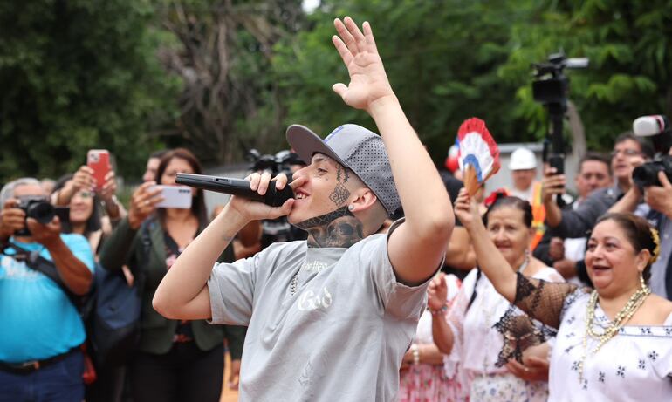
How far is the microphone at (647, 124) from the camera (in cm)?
425.0
